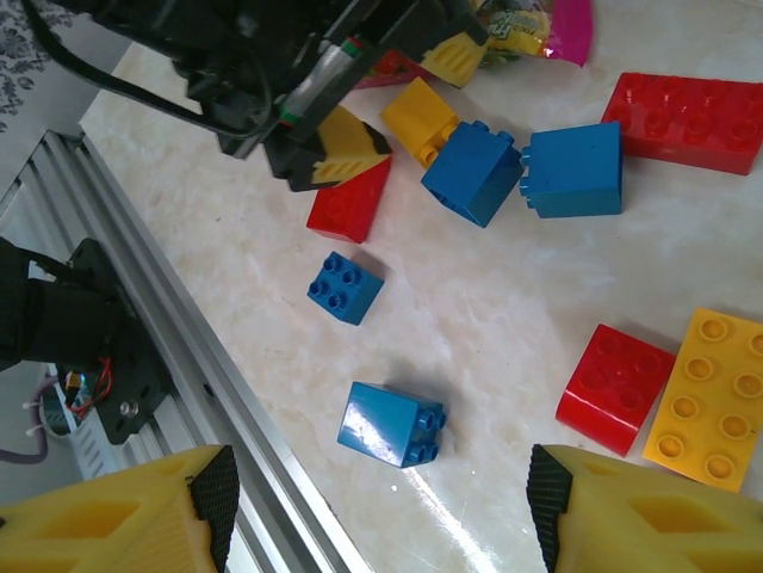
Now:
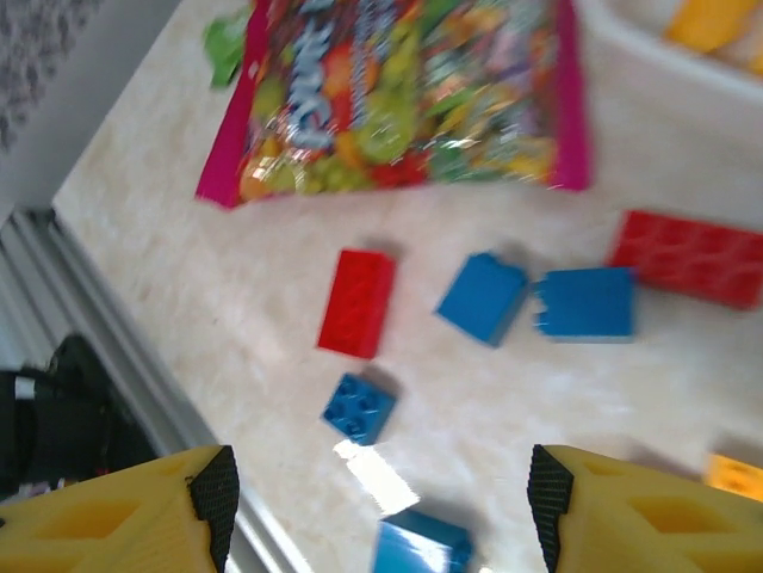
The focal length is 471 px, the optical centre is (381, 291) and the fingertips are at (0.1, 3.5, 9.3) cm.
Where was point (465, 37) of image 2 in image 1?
out of view
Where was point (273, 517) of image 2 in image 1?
[257, 398]
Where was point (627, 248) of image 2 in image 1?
[618, 111]
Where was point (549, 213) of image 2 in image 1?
[548, 94]
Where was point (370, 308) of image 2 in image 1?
[361, 188]
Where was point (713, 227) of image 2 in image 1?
[708, 80]
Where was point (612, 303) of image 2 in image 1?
[599, 163]
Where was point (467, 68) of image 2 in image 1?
out of view
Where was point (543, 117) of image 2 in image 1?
out of view
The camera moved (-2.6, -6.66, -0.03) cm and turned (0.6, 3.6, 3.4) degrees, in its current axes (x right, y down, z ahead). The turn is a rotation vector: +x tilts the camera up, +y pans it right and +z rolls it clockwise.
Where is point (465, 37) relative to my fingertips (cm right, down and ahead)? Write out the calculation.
Match in image 1: out of view, so can't triangulate
Depth by eye ≈ 27.0 cm
Right of the camera ≈ 4.9 cm
Down from the camera ≈ -14.7 cm
Offset = (right, down, depth) - fingertips = (4.9, -14.7, 27.0) - (0.1, 3.5, 9.3) = (4.8, -18.2, 17.7) cm
Would the fingertips close on that exact spot? no
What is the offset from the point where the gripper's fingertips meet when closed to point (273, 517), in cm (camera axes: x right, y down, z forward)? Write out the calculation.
Match in image 1: (257, 398)
Lens distortion: small
Without the rotation = (257, 398) rotated by (-0.6, -3.6, -3.4) degrees = (231, 413)
Parallax in y = 413 - 517 = -104 px
Pixels from centre = 413 - 291 = 122 px
Depth = (focal length * move down - pixels from centre * move ahead) / parallax = (471 * (-6.66) - 122 * (-0.03)) / (-104) = (-3136.86 - (-3.66)) / (-104) = -3133.2 / (-104) = 30.1 cm
Right of the camera = (x - centre x) * depth / focal length = (273 - 381) * 30.1 / 471 = -6.9 cm
Down from the camera = (y - centre y) * depth / focal length = (517 - 291) * 30.1 / 471 = 14.4 cm
Offset = (right, down, depth) - fingertips = (-6.9, 14.4, 30.1) - (0.1, 3.5, 9.3) = (-7.0, 10.9, 20.8) cm
Would the fingertips close on that exact spot? no
